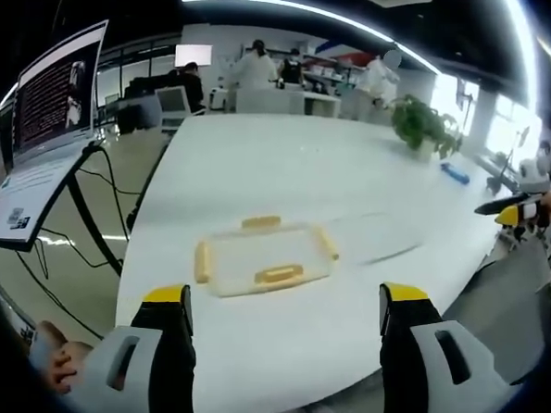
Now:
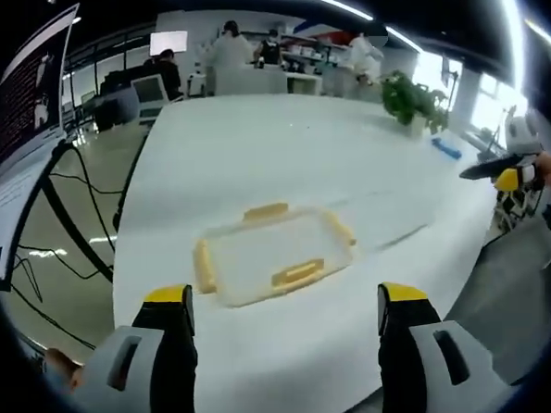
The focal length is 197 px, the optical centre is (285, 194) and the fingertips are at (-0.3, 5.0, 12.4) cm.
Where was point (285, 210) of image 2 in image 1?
[278, 223]
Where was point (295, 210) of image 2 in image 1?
[288, 224]
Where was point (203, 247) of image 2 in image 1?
[203, 245]
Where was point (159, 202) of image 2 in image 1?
[172, 206]
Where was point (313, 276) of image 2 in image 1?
[293, 280]
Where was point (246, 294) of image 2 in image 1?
[234, 288]
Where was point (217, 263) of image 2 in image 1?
[213, 260]
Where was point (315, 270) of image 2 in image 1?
[293, 275]
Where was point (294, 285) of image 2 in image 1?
[275, 286]
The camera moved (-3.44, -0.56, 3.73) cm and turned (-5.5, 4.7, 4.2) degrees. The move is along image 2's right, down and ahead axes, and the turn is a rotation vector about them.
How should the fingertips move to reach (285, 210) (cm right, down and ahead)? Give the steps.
Same point in image 1: (278, 223)
Lens distortion: small
With the camera's turn undone = (278, 223) rotated by (5.5, -4.7, -4.2) degrees = (263, 205)
Parallax in x = 263 - 285 = -22 px
Pixels from centre = 263 - 285 = -22 px
Depth = (focal length · move right - pixels from centre · move ahead) / parallax = (197 · (-3.44) - (-22) · 3.73) / (-22) = (-677.68 - (-82.06)) / (-22) = -595.62 / (-22) = 27.1 cm
Right of the camera = (x - centre x) · depth / focal length = (285 - 285) · 27.1 / 197 = 0.0 cm
Down from the camera = (y - centre y) · depth / focal length = (210 - 194) · 27.1 / 197 = 2.2 cm
From the fingertips = (right, down, depth) - fingertips = (0.0, 2.2, 27.1) - (-0.3, 5.0, 12.4) = (0.3, -2.8, 14.7) cm
Would closing now pinch that exact spot? no
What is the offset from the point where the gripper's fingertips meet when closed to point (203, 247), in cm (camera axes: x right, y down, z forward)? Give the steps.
Same point in image 1: (203, 245)
Lens distortion: small
With the camera's turn undone = (203, 245) rotated by (5.5, -4.7, -4.2) degrees = (189, 233)
Parallax in x = 189 - 203 = -14 px
Pixels from centre = 189 - 285 = -96 px
Depth = (focal length · move right - pixels from centre · move ahead) / parallax = (197 · (-3.44) - (-96) · 3.73) / (-14) = (-677.68 - (-358.08)) / (-14) = -319.6 / (-14) = 22.8 cm
Right of the camera ≈ -10.5 cm
Down from the camera ≈ 6.8 cm
From the fingertips = (right, down, depth) - fingertips = (-10.5, 6.8, 22.8) - (-0.3, 5.0, 12.4) = (-10.2, 1.8, 10.4) cm
Would closing now pinch that exact spot? no
